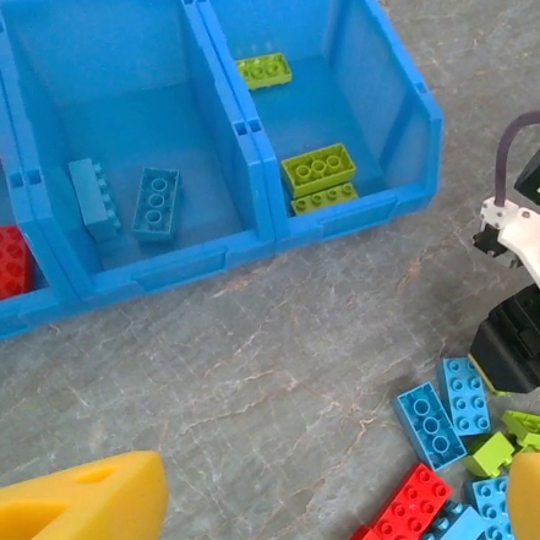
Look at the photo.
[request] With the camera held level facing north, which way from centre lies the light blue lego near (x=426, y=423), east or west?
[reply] East
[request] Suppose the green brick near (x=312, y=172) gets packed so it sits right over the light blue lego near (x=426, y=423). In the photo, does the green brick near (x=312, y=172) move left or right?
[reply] Right
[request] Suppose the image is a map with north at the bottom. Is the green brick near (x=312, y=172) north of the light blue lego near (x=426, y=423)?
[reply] No
